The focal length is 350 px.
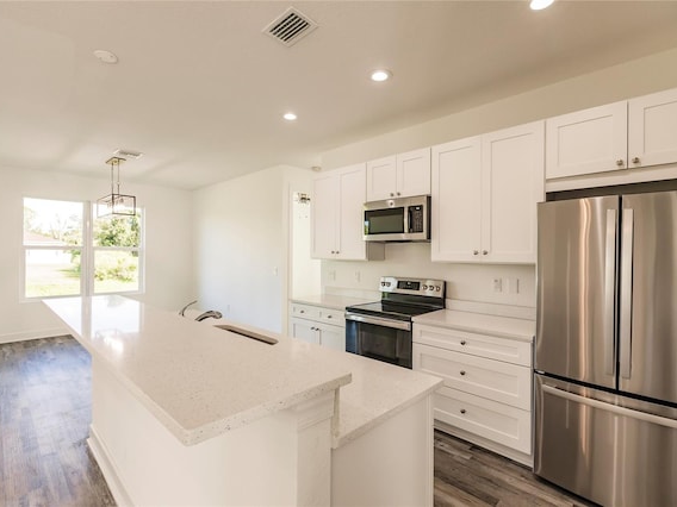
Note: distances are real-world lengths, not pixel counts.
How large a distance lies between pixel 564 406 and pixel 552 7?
7.05ft

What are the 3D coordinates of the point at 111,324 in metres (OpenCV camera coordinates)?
(-1.03, 0.32, 1.62)

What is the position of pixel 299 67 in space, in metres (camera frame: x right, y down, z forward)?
(-0.26, -1.27, 2.38)

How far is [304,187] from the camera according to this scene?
5.48m

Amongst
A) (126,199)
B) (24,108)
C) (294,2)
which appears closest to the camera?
(294,2)

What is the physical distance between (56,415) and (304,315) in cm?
226

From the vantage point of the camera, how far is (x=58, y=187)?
573cm

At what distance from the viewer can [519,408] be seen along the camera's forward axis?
2.20 m

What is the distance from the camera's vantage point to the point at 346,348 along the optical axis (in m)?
3.17

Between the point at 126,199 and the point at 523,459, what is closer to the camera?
the point at 523,459

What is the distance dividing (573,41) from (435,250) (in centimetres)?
163

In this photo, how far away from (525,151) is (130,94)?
119 inches

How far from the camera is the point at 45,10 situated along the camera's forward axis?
1843mm

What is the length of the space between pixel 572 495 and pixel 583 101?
255 centimetres

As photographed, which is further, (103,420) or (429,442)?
(103,420)

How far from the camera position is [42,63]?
2.36 meters

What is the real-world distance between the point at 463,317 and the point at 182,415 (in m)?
2.44

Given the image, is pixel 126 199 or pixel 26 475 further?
pixel 126 199

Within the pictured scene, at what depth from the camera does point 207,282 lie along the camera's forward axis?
672 centimetres

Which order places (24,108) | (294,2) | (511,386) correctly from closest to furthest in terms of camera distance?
1. (294,2)
2. (511,386)
3. (24,108)

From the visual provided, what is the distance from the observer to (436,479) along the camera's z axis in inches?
83.6

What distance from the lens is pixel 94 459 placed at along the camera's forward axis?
7.81ft

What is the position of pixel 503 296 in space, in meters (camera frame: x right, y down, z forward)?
(1.32, 0.35, 2.76)
